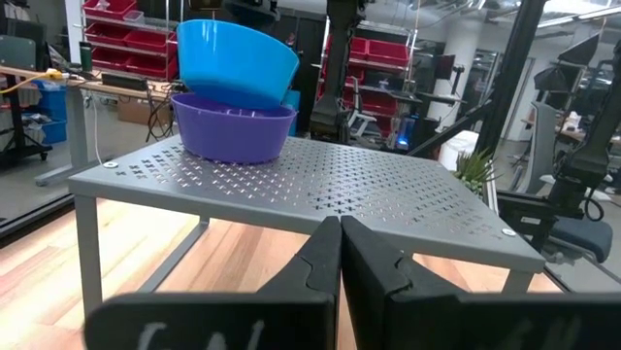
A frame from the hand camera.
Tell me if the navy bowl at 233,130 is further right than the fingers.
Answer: no
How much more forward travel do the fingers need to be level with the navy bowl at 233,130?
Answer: 16 cm
